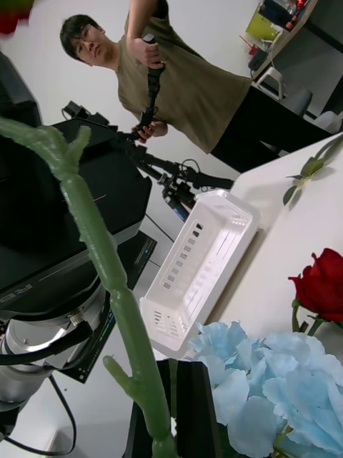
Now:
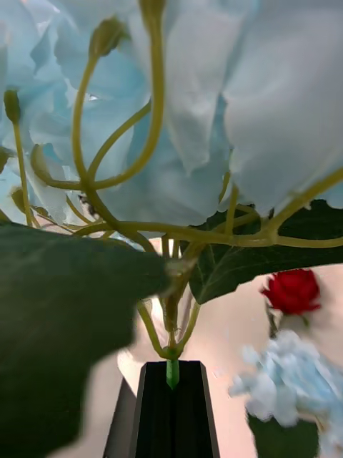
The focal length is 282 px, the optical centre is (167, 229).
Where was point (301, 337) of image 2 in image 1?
[338, 364]
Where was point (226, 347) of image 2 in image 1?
hidden
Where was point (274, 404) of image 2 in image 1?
[236, 416]
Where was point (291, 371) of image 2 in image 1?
[281, 380]
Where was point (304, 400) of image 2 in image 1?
[289, 433]
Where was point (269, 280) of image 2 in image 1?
[308, 266]
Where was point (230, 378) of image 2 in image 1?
hidden
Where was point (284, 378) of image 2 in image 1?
[267, 386]
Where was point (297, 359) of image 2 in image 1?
[299, 367]
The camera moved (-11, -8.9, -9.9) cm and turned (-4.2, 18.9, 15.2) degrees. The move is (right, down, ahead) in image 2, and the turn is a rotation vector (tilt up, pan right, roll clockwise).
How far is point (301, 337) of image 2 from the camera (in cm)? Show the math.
Same point in image 1: (338, 364)
Lens distortion: small
Corrected for the turn = (338, 364) rotated by (4.2, -18.9, -15.2) degrees = (248, 293)
Parallax in x = 248 - 301 = -53 px
Pixels from centre = 248 - 167 = 81 px
Depth = (focal length * move right - pixels from centre * move ahead) / parallax = (282 * (-11) - 81 * (-9.9)) / (-53) = (-3102 - (-801.9)) / (-53) = -2300.1 / (-53) = 43.4 cm
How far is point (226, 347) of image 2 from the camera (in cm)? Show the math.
Same point in image 1: hidden, so can't triangulate
Estimated depth ~ 57.1 cm
